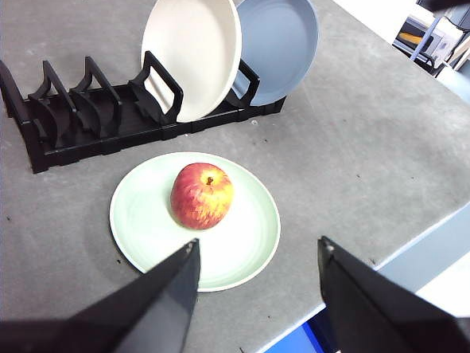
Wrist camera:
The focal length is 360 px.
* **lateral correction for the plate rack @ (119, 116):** left
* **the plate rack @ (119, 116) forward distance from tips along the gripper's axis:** 0.337 metres
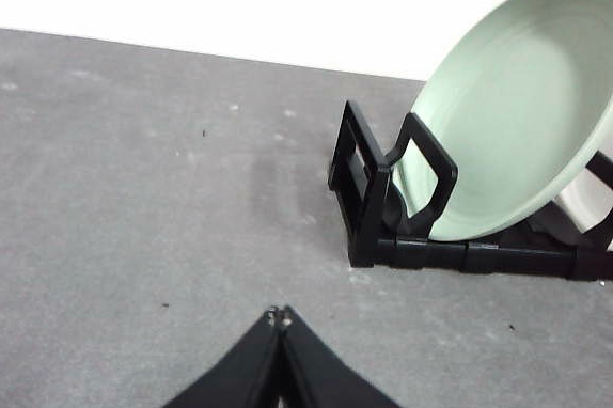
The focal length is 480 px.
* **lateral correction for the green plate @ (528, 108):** right
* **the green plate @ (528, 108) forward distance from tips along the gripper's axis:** 0.229 metres
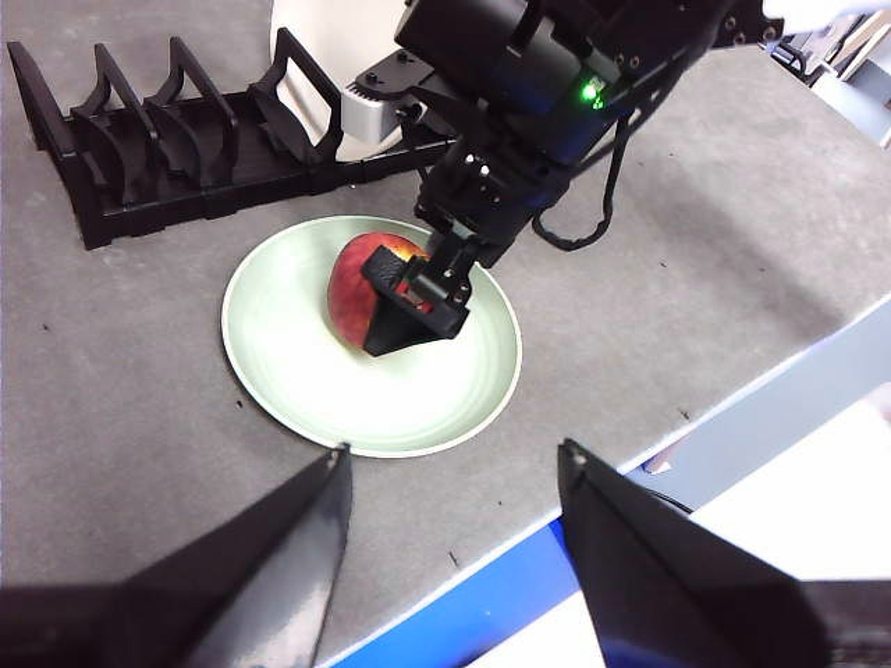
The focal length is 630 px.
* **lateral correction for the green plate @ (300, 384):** left
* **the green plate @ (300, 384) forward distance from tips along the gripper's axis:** 0.249 metres
